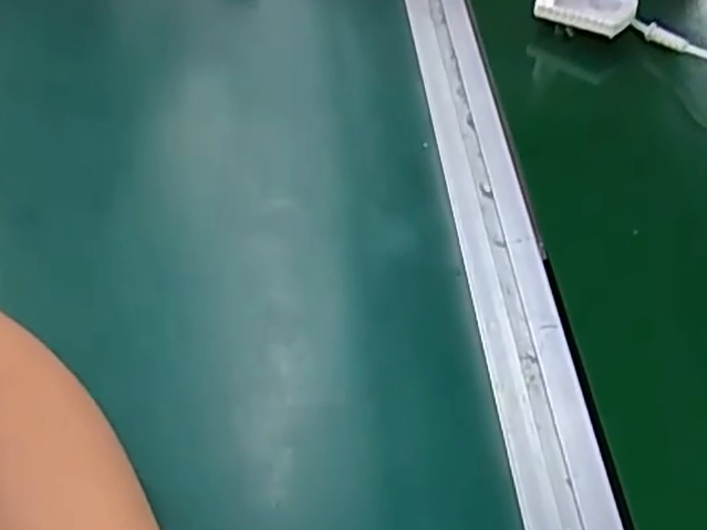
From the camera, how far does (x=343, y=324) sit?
38.8 cm

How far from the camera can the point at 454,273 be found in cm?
40.4

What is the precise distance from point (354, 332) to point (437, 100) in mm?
197

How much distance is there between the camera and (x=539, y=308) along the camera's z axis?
0.399m

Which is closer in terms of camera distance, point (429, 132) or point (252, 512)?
point (252, 512)

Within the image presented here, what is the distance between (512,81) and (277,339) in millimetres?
309

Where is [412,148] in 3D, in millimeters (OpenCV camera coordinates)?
(34, -65, 476)

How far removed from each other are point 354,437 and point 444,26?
338 millimetres

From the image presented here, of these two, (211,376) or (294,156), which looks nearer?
(211,376)

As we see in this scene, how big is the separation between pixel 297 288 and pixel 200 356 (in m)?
0.060

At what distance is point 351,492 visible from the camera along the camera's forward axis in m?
0.335

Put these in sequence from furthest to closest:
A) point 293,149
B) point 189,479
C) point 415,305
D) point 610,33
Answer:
point 610,33 > point 293,149 > point 415,305 > point 189,479

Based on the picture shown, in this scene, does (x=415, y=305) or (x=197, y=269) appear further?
(x=197, y=269)

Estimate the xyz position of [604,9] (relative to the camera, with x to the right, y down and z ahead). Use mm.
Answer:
(167, -166, 557)

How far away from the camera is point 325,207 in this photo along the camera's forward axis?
0.443 metres

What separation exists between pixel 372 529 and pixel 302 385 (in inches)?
2.99

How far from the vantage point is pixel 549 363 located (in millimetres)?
380

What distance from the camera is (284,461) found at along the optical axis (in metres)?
0.345

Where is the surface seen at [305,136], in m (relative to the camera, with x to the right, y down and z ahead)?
(-0.027, -0.073, 0.485)

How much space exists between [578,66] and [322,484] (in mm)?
366

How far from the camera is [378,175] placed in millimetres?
455

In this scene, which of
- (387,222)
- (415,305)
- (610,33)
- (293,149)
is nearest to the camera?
(415,305)

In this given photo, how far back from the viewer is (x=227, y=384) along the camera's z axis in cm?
37.6
